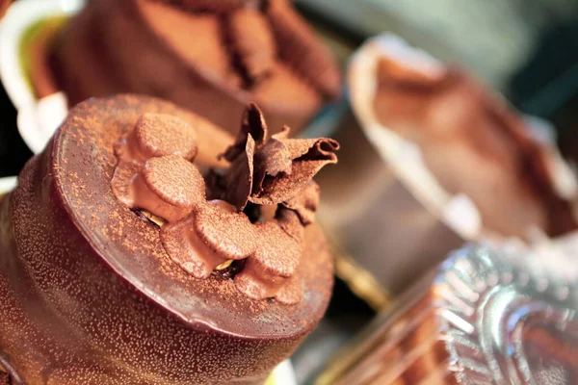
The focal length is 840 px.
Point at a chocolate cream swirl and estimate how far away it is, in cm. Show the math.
Position in the image: (226, 200)
Endpoints: (115, 150), (302, 233)
Size in pixels = sqrt((302 - 115)^2 + (233 - 150)^2) = 205 px
Actual size ≈ 4.8 cm
Distance = focal length * actual size / size in pixels = 840 * 4.8 / 205 = 19.7 cm
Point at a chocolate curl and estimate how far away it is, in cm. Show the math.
Position in the image: (273, 164)
Endpoints: (227, 174), (338, 148)
Size in pixels = sqrt((338 - 227)^2 + (174 - 148)^2) = 114 px
Actual size ≈ 2.7 cm
Distance = focal length * actual size / size in pixels = 840 * 2.7 / 114 = 19.9 cm
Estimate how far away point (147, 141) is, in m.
0.198
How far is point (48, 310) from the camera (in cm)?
18.6
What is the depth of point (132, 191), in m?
0.192
